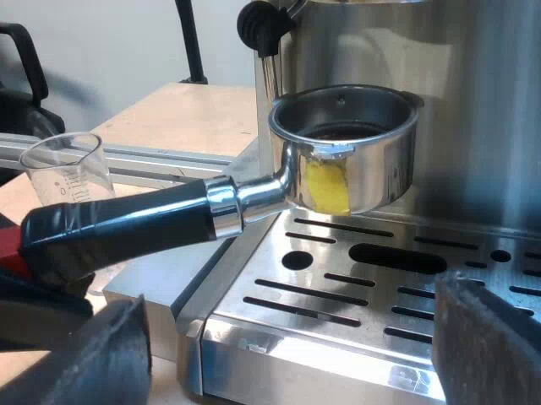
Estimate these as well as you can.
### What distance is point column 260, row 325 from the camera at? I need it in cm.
27.0 centimetres

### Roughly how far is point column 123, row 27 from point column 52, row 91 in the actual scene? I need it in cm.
42.3 centimetres

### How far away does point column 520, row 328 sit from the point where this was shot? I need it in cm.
8.2 centimetres

